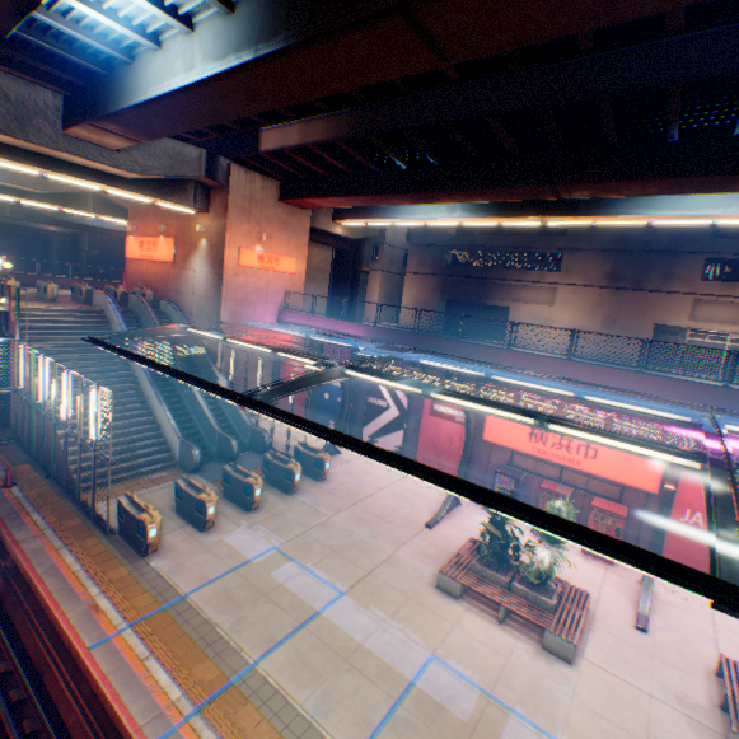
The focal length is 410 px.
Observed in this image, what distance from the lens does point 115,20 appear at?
416 inches

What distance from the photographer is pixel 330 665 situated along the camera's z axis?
32.5 ft

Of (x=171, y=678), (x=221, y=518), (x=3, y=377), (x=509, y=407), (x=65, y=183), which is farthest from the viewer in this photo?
(x=65, y=183)

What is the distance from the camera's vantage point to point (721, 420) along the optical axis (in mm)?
8842

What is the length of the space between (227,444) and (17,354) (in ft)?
33.8

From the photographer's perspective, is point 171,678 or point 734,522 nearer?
point 734,522

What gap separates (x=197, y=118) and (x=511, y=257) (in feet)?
106

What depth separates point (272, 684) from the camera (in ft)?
30.5

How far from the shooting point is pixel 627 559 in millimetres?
3998

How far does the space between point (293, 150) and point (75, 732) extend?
72.9 ft

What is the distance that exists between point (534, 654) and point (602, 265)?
31493 millimetres

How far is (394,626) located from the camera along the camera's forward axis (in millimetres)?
11338

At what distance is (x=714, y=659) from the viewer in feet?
38.4

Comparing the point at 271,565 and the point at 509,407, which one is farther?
the point at 271,565

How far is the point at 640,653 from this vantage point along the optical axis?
1158cm

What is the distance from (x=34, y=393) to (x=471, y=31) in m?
20.3

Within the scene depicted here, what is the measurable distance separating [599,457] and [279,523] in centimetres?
1260

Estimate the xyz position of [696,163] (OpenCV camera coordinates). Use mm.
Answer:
(10765, -6816, 13345)

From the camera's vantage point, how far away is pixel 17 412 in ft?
62.1

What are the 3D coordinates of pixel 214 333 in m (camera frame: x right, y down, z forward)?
(-5.16, -1.21, 13.39)

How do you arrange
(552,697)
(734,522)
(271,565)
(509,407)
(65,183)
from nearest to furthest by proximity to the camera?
1. (734,522)
2. (509,407)
3. (552,697)
4. (271,565)
5. (65,183)

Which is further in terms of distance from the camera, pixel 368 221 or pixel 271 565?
pixel 368 221

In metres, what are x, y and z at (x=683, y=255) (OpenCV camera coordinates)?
(23.47, -8.62, 30.51)
